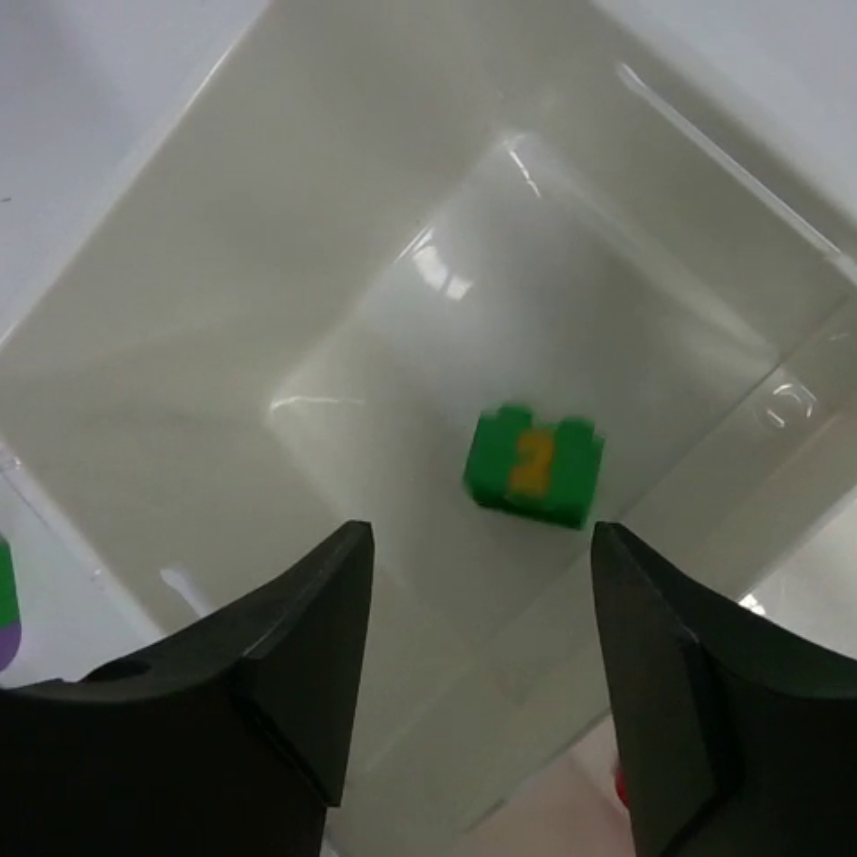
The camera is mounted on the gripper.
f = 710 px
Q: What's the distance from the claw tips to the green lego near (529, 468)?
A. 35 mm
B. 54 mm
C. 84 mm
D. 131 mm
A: A. 35 mm
